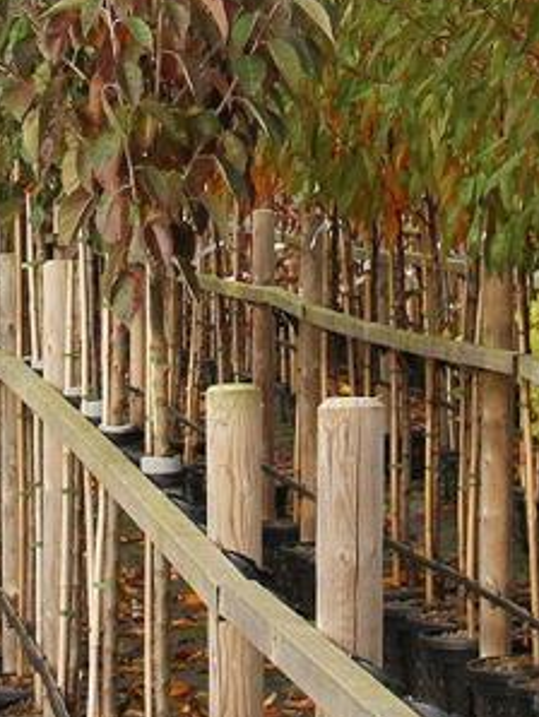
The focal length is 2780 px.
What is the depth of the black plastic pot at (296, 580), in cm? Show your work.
Endpoints: (295, 540), (295, 610)
Actual span ≈ 24.7 cm
Span in pixels = 610 - 540 = 70 px
Distance = focal length · actual span / span in pixels = 2780 · 24.7 / 70 = 980.9 cm
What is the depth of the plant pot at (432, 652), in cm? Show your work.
Endpoints: (429, 611), (429, 703)
Actual span ≈ 27.6 cm
Span in pixels = 703 - 611 = 92 px
Distance = focal length · actual span / span in pixels = 2780 · 27.6 / 92 = 834.0 cm
